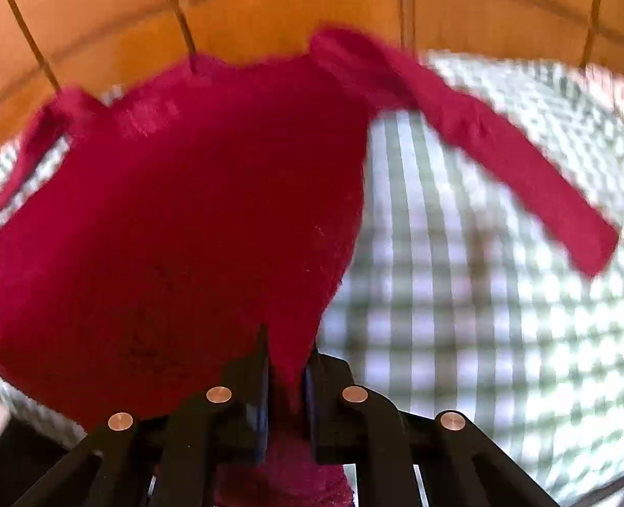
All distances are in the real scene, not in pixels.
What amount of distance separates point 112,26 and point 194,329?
0.616 m

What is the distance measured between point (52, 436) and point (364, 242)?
278 millimetres

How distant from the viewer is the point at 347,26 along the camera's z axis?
424 millimetres

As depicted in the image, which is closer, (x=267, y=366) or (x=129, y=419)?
(x=129, y=419)

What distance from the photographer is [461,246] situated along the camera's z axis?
0.667 ft

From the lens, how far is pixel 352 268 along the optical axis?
205mm

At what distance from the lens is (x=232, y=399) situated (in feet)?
0.236

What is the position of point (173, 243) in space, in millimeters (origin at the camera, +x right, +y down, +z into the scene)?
(-82, -6, 177)

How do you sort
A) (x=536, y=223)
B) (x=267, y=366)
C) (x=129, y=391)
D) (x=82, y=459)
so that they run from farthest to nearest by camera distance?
(x=536, y=223) > (x=129, y=391) > (x=267, y=366) > (x=82, y=459)

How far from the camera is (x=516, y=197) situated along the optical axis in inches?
8.61

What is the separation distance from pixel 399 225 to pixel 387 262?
32mm

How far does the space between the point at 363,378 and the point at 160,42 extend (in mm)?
619

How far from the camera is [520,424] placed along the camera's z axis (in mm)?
138

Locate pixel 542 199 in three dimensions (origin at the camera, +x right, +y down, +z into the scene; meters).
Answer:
(0.183, -0.042, 0.201)

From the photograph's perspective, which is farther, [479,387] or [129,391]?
[479,387]

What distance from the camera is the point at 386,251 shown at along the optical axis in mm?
208

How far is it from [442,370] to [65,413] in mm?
211

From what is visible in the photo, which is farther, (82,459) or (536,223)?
(536,223)

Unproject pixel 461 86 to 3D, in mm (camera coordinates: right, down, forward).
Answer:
(180, -195, 309)

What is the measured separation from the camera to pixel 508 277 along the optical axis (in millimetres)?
184

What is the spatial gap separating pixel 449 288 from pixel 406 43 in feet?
1.506

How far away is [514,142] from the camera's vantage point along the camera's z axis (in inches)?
8.64

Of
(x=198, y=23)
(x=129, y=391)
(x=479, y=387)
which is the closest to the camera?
(x=129, y=391)
